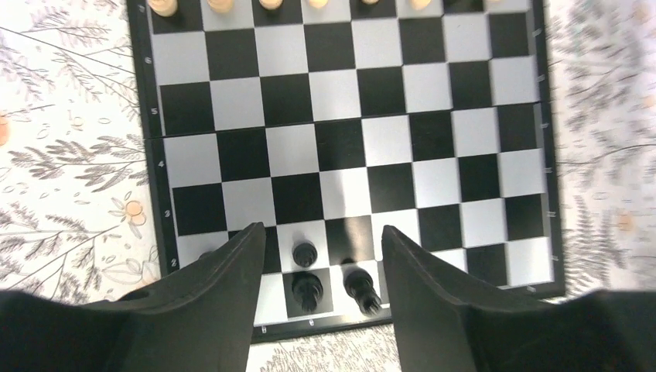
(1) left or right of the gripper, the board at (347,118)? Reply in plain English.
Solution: To grasp the board at (347,118), the jaws have to slide right.
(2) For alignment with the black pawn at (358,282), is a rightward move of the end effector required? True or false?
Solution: true
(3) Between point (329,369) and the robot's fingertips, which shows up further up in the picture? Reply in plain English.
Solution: The robot's fingertips are further up in the picture.
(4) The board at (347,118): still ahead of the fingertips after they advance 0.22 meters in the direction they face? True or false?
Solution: false
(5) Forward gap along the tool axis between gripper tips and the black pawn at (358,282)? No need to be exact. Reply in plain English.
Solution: The black pawn at (358,282) lies ahead of the gripper tips, along the gripper axis, by 1 centimeter.
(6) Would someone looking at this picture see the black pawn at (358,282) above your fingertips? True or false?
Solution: False.
